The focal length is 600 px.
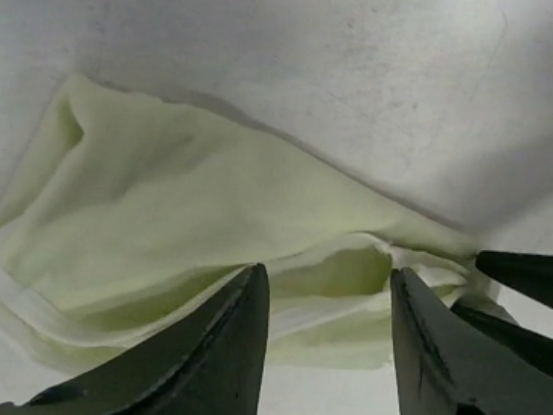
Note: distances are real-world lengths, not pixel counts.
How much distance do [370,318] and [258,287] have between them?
0.11 m

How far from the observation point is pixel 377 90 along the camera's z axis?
0.20 m

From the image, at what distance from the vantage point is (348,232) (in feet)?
0.74

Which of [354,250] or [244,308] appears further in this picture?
[354,250]

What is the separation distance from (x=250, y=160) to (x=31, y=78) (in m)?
0.07

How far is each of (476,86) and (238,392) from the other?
0.15m

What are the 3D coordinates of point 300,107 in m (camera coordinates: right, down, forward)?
(0.008, -0.032, 0.191)

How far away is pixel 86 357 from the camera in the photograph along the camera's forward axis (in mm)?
210

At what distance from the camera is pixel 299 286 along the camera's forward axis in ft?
0.74

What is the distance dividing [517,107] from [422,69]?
5.7 centimetres

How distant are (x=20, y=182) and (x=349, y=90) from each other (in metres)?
0.10

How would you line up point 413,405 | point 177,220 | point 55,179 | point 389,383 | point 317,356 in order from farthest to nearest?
point 389,383 → point 317,356 → point 177,220 → point 55,179 → point 413,405

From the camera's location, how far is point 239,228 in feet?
0.67

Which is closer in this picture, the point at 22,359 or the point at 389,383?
the point at 22,359

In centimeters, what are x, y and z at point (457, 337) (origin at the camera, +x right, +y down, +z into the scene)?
(2.9, 2.1, 9.4)

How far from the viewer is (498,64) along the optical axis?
0.21 m

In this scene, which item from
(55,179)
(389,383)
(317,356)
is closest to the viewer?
(55,179)

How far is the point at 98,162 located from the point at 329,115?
0.241ft

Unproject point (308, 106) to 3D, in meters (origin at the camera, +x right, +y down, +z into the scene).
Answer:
(0.011, -0.032, 0.192)

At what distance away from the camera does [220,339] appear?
9.9 centimetres

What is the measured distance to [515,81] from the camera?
8.69 inches

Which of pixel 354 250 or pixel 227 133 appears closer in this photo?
pixel 227 133

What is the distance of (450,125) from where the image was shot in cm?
22.3
